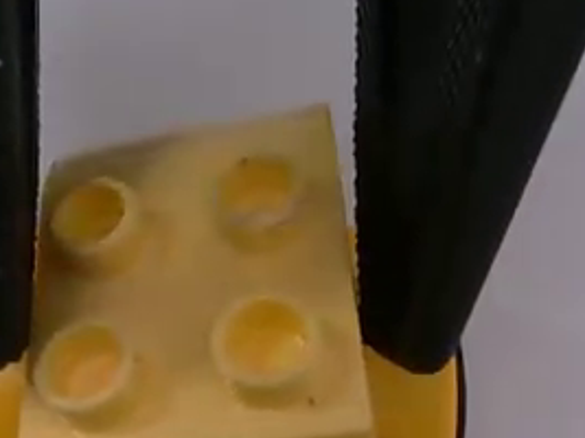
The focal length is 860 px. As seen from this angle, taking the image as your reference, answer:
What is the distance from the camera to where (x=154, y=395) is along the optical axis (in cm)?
7.8

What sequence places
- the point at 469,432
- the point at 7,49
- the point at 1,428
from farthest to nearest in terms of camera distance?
the point at 469,432 → the point at 1,428 → the point at 7,49

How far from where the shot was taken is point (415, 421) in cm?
9.1

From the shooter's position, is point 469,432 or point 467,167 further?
point 469,432

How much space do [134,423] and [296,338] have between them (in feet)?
0.055

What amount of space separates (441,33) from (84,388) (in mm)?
45

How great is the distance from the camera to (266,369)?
0.078 metres

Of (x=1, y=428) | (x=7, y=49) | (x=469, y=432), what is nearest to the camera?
(x=7, y=49)

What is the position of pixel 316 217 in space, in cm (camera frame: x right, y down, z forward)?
(0.2, 0.0, 8.6)

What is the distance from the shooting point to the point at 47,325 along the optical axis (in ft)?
0.266

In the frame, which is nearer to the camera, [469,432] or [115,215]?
[115,215]

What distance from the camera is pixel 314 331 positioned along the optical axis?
3.09 inches

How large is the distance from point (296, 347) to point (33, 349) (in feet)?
0.082

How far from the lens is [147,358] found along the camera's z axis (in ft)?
0.260

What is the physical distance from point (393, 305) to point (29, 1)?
0.042 meters

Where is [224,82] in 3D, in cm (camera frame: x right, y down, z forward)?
(-1.3, -2.6, 16.9)

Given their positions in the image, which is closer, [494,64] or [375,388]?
[494,64]

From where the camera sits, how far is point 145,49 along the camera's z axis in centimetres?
17.3

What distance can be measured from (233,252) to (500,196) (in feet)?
0.084

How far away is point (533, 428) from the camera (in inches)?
5.08

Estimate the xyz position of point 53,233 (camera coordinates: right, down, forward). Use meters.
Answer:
(-0.024, 0.001, 0.085)

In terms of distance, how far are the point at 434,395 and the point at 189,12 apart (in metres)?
0.113

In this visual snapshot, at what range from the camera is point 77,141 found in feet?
0.513
